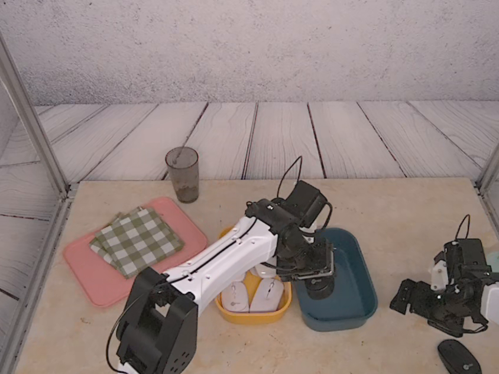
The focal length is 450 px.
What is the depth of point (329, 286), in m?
0.878
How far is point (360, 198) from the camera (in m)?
1.219
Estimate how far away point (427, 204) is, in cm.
120.2
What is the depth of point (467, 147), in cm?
118.8
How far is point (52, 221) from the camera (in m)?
1.224
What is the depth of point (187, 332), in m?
0.547
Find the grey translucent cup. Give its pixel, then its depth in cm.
(183, 162), 118.0 cm
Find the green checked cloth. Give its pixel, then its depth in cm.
(118, 244), 109.4 cm
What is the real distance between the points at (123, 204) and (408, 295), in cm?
75.7
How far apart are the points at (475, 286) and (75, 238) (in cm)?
90.4
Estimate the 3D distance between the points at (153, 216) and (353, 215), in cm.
52.3
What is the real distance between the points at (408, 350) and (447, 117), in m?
0.585
